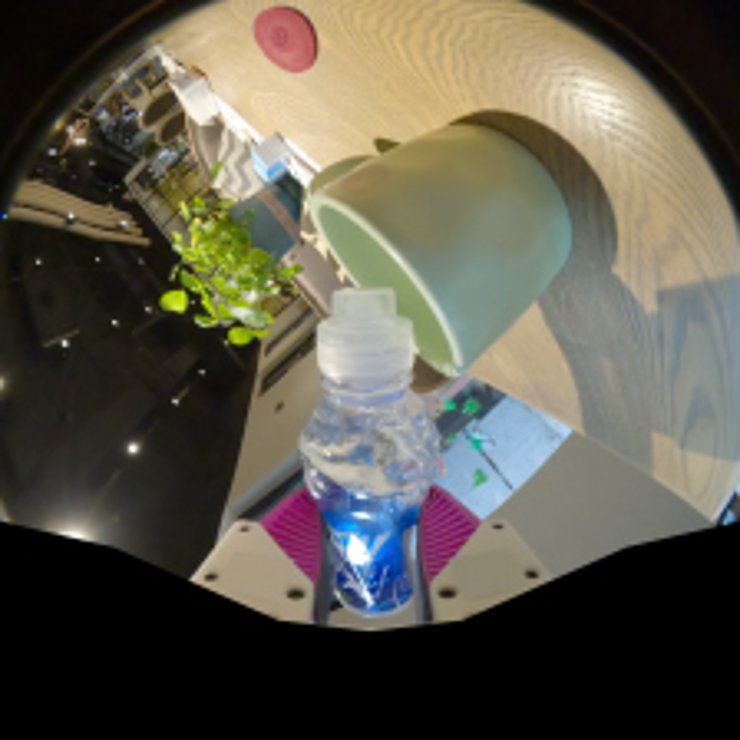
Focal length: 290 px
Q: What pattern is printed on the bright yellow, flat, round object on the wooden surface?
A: The object is pinkish red, not yellow.
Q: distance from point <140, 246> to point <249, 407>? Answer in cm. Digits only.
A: 457.2
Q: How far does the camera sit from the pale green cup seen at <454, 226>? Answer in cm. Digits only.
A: 7.5
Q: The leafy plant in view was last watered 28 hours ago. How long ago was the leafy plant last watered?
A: The leafy plant was last watered 28 hours ago.
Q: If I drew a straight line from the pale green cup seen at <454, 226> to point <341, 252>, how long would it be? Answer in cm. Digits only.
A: 8.7
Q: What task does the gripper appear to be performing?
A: It appears to be moving a small plastic bottle towards or away from a cup.
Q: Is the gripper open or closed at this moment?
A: Closed around an object.
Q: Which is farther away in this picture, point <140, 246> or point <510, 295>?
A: point <140, 246>
